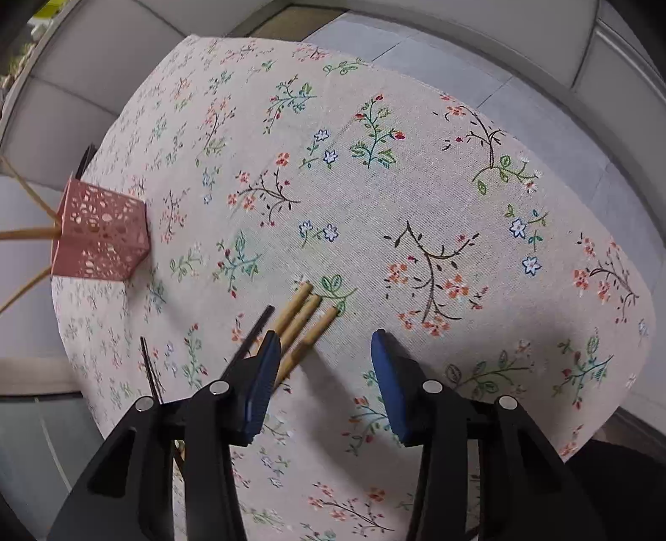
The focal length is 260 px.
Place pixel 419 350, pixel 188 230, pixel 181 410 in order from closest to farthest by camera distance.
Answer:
pixel 181 410, pixel 419 350, pixel 188 230

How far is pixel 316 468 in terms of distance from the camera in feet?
0.41

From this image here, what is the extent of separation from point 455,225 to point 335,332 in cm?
8.0

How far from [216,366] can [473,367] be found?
0.16 meters

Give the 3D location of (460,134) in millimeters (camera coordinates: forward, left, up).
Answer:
(114, -69, 73)

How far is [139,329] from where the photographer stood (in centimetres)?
20.5

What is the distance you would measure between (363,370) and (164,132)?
1.069 ft

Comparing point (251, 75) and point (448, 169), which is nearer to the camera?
point (448, 169)

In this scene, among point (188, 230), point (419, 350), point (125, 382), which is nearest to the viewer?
point (419, 350)

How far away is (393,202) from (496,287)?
2.59 inches

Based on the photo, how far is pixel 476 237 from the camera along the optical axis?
0.11m

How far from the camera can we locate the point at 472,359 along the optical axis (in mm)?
103

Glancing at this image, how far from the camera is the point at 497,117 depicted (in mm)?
386

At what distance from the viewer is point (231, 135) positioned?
0.591 ft

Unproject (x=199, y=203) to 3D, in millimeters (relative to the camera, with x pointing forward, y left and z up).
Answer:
(184, 106, 54)

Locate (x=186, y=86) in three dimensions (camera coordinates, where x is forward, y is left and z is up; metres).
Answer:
(0.237, 0.190, 0.243)

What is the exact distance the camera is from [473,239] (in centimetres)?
10.9

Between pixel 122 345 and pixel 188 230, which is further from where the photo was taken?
pixel 122 345

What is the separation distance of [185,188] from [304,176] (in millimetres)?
122

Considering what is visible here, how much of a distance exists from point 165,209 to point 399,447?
261mm

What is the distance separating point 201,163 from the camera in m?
0.19

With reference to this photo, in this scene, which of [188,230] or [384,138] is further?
[188,230]

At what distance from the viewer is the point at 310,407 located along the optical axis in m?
0.13
